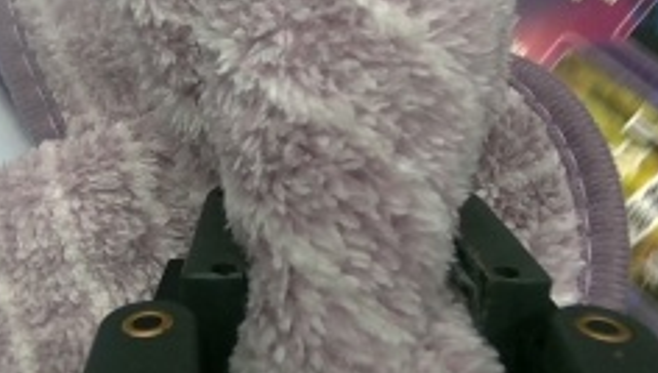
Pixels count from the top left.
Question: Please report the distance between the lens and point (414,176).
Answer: About 7.4 centimeters

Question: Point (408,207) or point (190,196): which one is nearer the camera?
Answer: Point (408,207)

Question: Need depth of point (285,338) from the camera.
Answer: About 6.8 centimeters

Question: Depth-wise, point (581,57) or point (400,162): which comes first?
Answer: Point (400,162)

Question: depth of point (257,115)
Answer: About 7.5 centimeters

